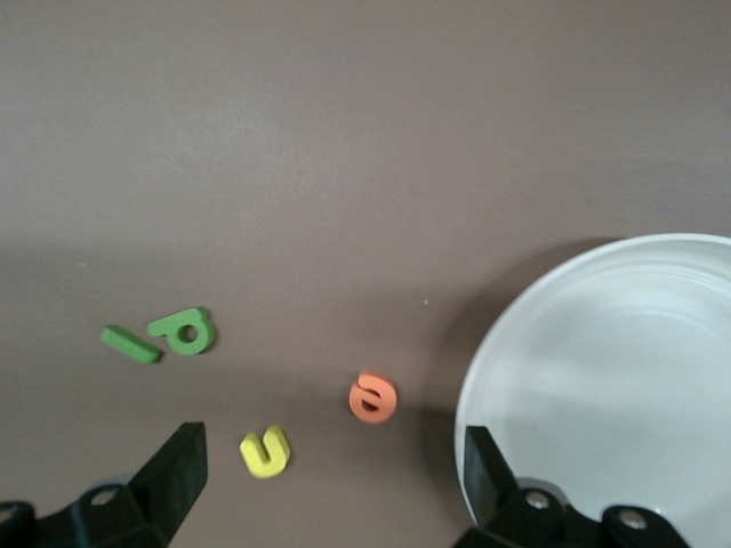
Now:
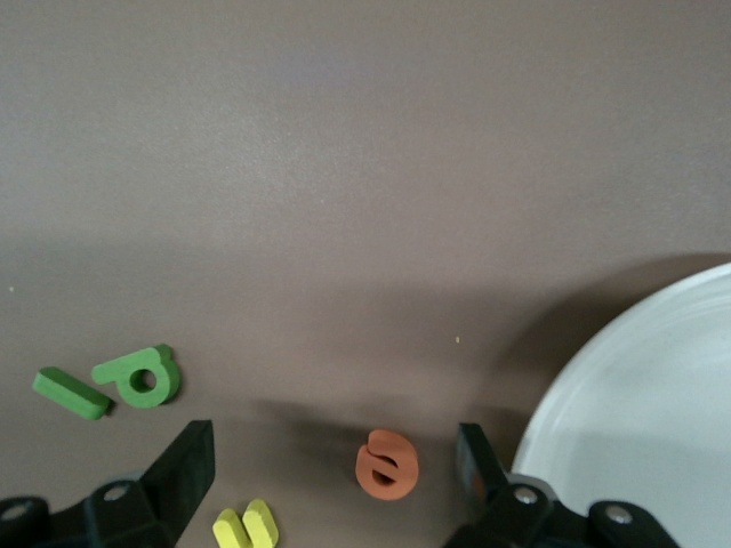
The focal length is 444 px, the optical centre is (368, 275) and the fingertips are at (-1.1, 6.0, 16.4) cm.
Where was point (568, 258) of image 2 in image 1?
[506, 241]
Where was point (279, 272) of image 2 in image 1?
[291, 251]
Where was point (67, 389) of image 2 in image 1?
[128, 341]
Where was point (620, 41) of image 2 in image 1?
[545, 80]
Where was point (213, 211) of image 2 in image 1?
[240, 205]
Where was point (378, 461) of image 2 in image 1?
[366, 393]
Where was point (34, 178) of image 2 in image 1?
[102, 179]
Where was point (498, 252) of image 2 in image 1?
[456, 236]
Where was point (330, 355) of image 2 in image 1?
[330, 314]
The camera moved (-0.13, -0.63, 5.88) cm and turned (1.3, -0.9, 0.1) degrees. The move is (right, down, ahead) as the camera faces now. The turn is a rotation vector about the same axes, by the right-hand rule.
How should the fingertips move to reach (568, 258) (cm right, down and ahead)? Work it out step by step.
Match in image 1: (506, 241)
Lens distortion: small
Without the rotation = (506, 241) rotated by (-1.3, 0.9, -0.1) degrees = (513, 251)
Shift in x = 513 − 568 = -55 px
Pixels from centre = 513 − 368 = 145 px
Depth = (focal length × move right − pixels from centre × move ahead) ÷ shift = (444 × (-0.13) − 145 × 5.88) ÷ (-55) = (-57.72 − 852.6) ÷ (-55) = -910.32 ÷ (-55) = 16.6 cm
Right of the camera = (x − centre x) × depth ÷ focal length = (568 − 368) × 16.6 ÷ 444 = 7.5 cm
Down from the camera = (y − centre y) × depth ÷ focal length = (258 − 275) × 16.6 ÷ 444 = -0.6 cm
Offset = (right, down, depth) − fingertips = (7.5, -0.6, 16.6) − (-1.1, 6.0, 16.4) = (8.6, -6.6, 0.2) cm
Between the fingers? no
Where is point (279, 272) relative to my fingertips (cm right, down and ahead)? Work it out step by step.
Match in image 1: (291, 251)
Lens distortion: small
Without the rotation = (291, 251) rotated by (-1.3, 0.9, -0.1) degrees = (298, 261)
Shift in x = 298 − 279 = 19 px
Pixels from centre = 298 − 368 = -70 px
Depth = (focal length × move right − pixels from centre × move ahead) ÷ shift = (444 × (-0.13) − (-70) × 5.88) ÷ 19 = (-57.72 − (-411.6)) ÷ 19 = 353.88 ÷ 19 = 18.6 cm
Right of the camera = (x − centre x) × depth ÷ focal length = (279 − 368) × 18.6 ÷ 444 = -3.7 cm
Down from the camera = (y − centre y) × depth ÷ focal length = (272 − 275) × 18.6 ÷ 444 = -0.1 cm
Offset = (right, down, depth) − fingertips = (-3.7, -0.1, 18.6) − (-1.1, 6.0, 16.4) = (-2.6, -6.1, 2.2) cm
Between the fingers? no
